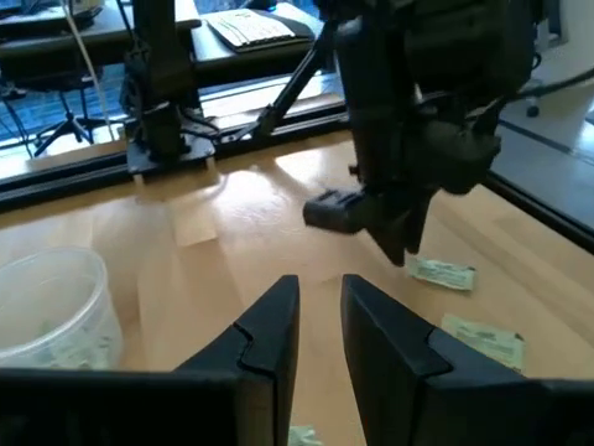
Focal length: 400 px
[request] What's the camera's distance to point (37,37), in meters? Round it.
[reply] 0.77 m
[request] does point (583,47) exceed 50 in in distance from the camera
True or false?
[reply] True
